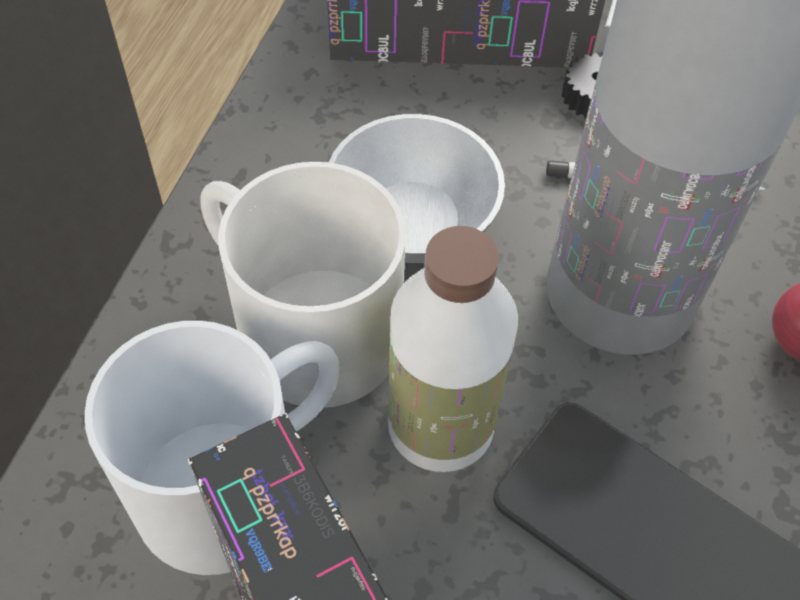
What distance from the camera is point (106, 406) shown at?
0.444 m

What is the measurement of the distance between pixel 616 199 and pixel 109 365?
24.1cm

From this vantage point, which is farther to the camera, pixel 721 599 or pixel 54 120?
pixel 54 120

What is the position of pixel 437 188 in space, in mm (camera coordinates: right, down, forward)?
(23, -69, 620)

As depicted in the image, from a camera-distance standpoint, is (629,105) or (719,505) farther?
(719,505)

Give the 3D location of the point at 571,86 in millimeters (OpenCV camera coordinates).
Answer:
(112, -139, 653)

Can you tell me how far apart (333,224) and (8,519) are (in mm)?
224

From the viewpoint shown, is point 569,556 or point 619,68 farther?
point 569,556

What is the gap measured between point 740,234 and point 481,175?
16.2 centimetres

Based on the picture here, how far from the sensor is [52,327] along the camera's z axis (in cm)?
115.1

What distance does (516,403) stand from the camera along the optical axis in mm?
544

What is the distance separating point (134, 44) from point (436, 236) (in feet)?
5.334

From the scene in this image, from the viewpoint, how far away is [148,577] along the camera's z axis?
488 millimetres

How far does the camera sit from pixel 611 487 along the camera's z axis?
0.510 m

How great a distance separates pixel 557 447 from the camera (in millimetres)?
522

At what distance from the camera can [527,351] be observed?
56.2 centimetres

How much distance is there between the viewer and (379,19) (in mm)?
653
